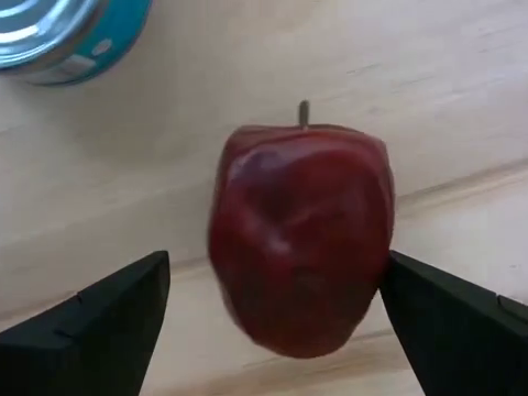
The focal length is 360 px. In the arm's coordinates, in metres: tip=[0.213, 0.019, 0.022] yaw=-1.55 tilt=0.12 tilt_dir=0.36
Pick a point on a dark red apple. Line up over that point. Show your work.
Dark red apple: at (301, 238)
Where the gripper would land: (276, 263)
Error right in the picture ≈ 0.005 m
Error up in the picture ≈ 0.013 m
Picture right, in the arm's axes = (cos(yaw), sin(yaw)) = (cos(-1.55), sin(-1.55)) = (0.021, -1.000)
Picture up, in the arm's axes = (-sin(yaw), cos(yaw)) = (1.000, 0.021)
Move = error right * picture right + error up * picture up = 0.005 * (0.021, -1.000) + 0.013 * (1.000, 0.021) = (0.013, -0.005) m
Target = tip + move = (0.213, 0.019) + (0.013, -0.005) = (0.226, 0.014) m
Distance to move = sqrt(0.013^2 + (-0.005)^2) = 0.014 m
Lined up before moving (within 0.02 m)? 0.014 < 0.02, so yes
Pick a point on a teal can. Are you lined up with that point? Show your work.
Teal can: at (20, 32)
Where the gripper would land: (276, 263)
Error right in the picture ≈ -0.076 m
Error up in the picture ≈ 0.069 m
Picture right, in the arm's axes = (cos(yaw), sin(yaw)) = (cos(-1.55), sin(-1.55)) = (0.021, -1.000)
Picture up, in the arm's axes = (-sin(yaw), cos(yaw)) = (1.000, 0.021)
Move = error right * picture right + error up * picture up = -0.076 * (0.021, -1.000) + 0.069 * (1.000, 0.021) = (0.067, 0.077) m
Target = tip + move = (0.213, 0.019) + (0.067, 0.077) = (0.280, 0.096) m
Distance to move = sqrt(0.067^2 + 0.077^2) = 0.102 m
Lined up (within 0.02 m)? 0.102 >= 0.02, so no
